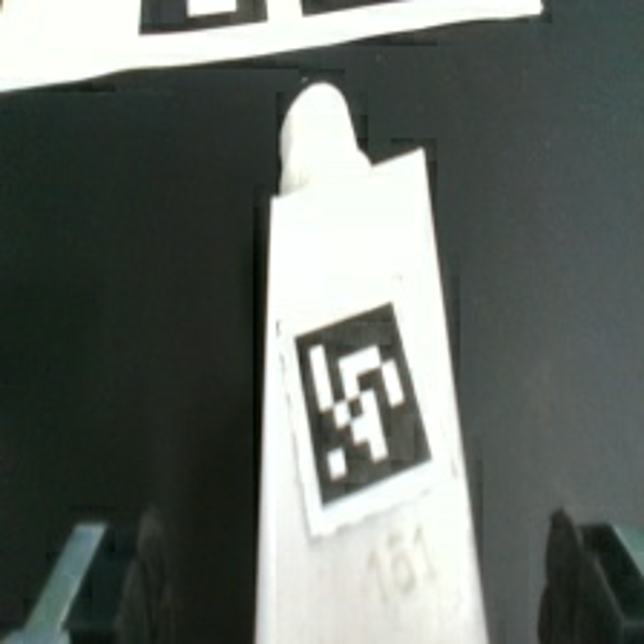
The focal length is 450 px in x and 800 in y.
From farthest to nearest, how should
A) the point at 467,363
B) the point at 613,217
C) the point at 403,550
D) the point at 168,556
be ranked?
the point at 613,217
the point at 467,363
the point at 168,556
the point at 403,550

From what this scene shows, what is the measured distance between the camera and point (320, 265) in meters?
0.093

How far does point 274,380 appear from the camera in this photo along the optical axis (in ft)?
0.275

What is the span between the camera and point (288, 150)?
0.401 ft

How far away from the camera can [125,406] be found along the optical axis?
0.119 meters

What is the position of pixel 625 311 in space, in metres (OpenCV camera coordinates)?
(0.089, -0.001, 0.135)

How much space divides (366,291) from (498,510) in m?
0.051

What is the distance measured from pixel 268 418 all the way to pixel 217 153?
0.086 meters

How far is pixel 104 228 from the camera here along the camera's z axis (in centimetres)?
13.9

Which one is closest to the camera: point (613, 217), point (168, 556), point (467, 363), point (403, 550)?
point (403, 550)

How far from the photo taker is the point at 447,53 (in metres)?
0.175

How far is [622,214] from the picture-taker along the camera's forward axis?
14.9 centimetres

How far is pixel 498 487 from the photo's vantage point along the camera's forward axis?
115 mm

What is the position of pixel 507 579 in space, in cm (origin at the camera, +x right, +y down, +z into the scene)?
(4.2, 3.5, 10.7)

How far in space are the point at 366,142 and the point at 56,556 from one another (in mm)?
113

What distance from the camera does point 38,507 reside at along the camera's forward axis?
109 millimetres

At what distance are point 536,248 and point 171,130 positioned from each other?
0.398 ft

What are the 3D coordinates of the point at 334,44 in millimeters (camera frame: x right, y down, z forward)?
(3, -59, 174)

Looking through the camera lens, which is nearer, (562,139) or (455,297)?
(455,297)

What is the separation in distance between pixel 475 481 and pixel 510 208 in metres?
0.059

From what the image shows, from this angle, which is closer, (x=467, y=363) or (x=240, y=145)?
(x=467, y=363)

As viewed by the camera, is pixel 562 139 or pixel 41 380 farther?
pixel 562 139

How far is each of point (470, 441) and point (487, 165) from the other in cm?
6.2
